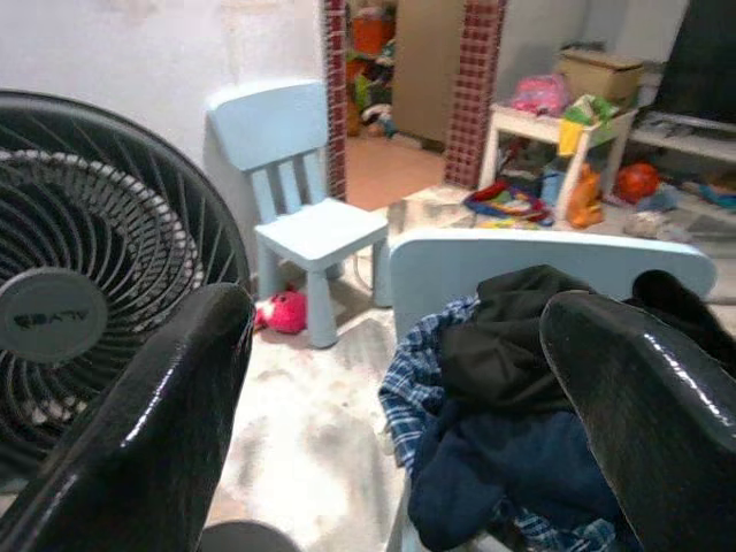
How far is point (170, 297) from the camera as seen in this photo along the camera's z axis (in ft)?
1.122

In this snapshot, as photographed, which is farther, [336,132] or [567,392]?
[336,132]

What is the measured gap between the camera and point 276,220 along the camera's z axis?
135.1cm

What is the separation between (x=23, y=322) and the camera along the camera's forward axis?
0.277m

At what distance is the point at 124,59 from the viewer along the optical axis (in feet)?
3.273

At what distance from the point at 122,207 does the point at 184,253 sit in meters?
0.051

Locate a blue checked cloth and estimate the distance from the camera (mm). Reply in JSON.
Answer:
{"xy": [419, 378], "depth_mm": 421}

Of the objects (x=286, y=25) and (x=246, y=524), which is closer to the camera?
(x=246, y=524)

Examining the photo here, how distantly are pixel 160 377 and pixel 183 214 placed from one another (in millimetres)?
288

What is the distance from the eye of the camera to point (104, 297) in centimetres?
30.2

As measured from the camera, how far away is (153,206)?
31.8cm

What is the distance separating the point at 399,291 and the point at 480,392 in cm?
24.5

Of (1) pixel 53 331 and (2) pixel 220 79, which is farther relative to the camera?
(2) pixel 220 79

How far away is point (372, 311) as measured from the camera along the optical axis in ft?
4.786

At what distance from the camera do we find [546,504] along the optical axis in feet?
1.025

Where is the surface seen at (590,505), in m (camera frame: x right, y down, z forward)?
(0.141, 0.150, 0.303)

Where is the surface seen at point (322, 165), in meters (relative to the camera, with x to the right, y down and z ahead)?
(-0.154, -0.336, 1.456)
